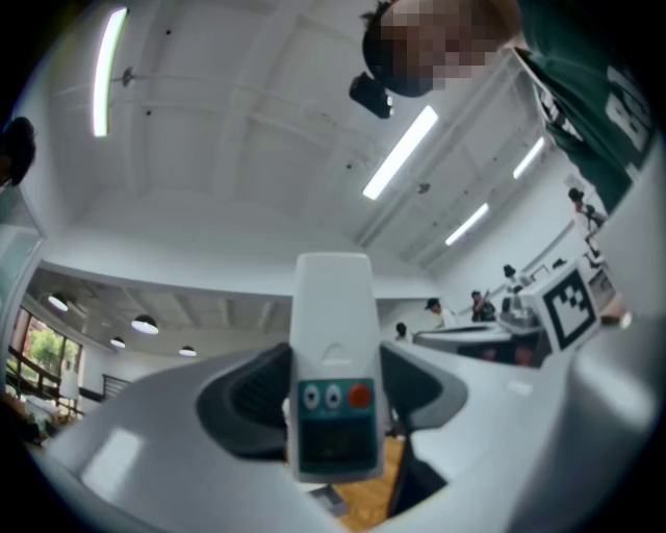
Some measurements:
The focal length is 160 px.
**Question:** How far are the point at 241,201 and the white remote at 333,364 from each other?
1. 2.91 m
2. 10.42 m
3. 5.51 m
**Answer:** 1. 2.91 m

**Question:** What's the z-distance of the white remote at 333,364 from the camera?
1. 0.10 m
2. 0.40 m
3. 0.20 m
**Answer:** 1. 0.10 m

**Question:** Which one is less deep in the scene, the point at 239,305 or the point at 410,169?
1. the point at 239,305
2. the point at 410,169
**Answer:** 2. the point at 410,169

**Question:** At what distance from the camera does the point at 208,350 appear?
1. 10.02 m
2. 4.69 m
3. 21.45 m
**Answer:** 2. 4.69 m

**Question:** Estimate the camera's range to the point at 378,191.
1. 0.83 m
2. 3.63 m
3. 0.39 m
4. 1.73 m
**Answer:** 4. 1.73 m

